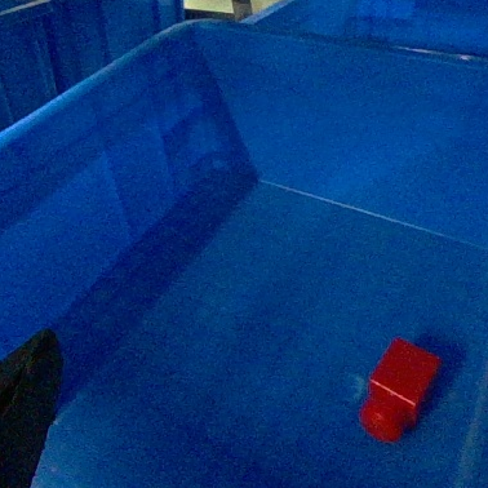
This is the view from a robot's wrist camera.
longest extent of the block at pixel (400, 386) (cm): 6.1
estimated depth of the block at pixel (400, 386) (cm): 30.1
